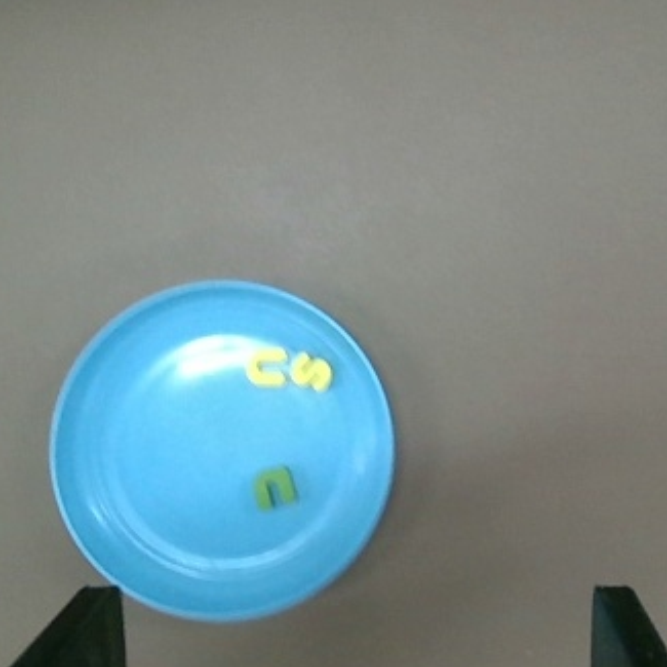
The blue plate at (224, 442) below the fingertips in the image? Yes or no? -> No
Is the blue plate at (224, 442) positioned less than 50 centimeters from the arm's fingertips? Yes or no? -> Yes
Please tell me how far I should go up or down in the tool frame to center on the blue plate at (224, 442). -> Down: 5.1 centimeters
